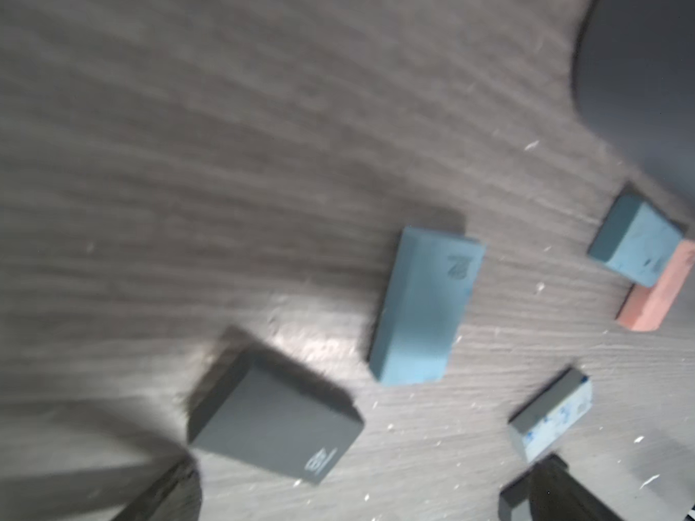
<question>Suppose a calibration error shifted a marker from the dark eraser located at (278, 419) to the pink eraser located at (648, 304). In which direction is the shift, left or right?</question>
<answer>right</answer>
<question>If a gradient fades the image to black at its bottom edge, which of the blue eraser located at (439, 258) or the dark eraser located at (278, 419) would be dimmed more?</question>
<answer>the dark eraser</answer>
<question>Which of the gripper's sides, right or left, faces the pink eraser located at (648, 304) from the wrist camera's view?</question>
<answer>right</answer>
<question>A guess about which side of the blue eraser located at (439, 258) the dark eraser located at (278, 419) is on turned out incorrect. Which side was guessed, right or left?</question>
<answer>right</answer>
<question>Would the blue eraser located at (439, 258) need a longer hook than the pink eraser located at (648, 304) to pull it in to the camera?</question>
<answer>no</answer>
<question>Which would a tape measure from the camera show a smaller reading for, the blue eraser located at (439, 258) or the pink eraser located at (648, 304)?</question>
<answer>the blue eraser</answer>
